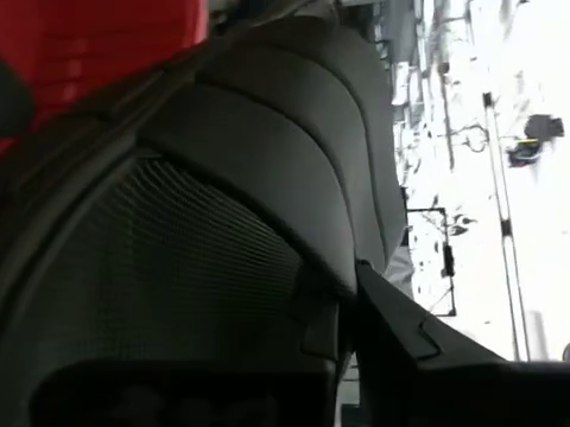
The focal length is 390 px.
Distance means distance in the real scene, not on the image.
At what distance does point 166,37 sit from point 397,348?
0.441 m

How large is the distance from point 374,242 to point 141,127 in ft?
0.264

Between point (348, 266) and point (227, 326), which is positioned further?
point (227, 326)

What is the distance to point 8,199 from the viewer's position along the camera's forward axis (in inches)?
2.96

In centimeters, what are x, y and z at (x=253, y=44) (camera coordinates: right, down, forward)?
(-0.9, -5.2, 11.7)

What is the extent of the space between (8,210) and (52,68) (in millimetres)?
447

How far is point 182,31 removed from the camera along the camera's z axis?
0.420 m

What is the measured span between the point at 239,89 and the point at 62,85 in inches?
16.41

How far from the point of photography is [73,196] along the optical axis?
77 mm

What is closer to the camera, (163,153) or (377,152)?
(163,153)

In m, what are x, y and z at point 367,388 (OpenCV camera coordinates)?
(0.018, 0.037, 0.080)

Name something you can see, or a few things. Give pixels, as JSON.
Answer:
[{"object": "ribbed band", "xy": [279, 131]}]

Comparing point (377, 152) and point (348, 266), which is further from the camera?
point (377, 152)

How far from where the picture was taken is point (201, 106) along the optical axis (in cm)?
9.3

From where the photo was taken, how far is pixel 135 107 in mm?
90

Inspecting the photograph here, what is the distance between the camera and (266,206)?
0.083 meters

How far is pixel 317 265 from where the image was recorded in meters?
0.086

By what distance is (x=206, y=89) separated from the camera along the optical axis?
0.320 ft
